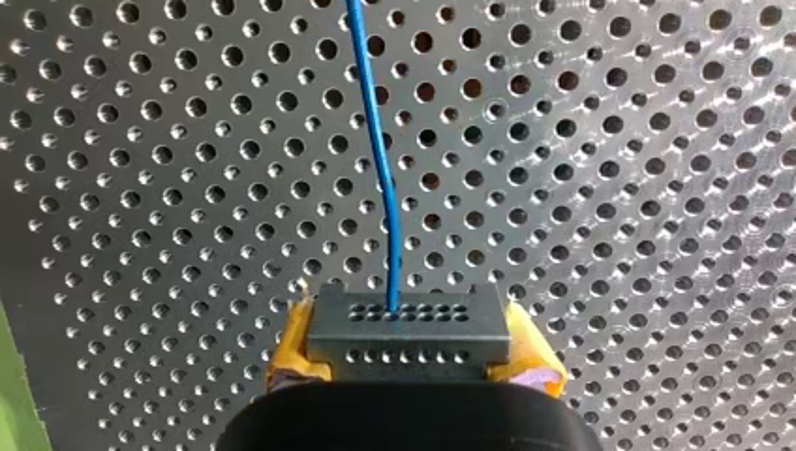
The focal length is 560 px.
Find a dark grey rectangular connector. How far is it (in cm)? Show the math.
Position in the image: (438, 341)
Edges: (310, 331), (507, 331)
Size in the image = 507 - 310 = 197 px
Real size ≈ 4.0 cm
Depth = focal length · real size / size in the image = 560 · 4.0 / 197 = 11.4 cm
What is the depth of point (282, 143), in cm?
25.4
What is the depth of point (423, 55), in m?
0.238
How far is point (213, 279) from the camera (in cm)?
28.2
